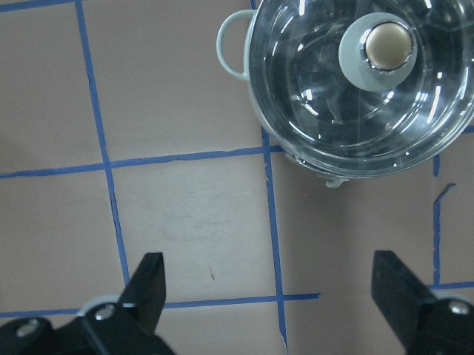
the lid knob seen at <389, 44> left or right of hand ... right
vertical error from the tool axis to the lid knob seen at <389, 44>, wrist view ... up: 118 millimeters
viewer distance to the lid knob seen at <389, 44> ... 285 millimeters
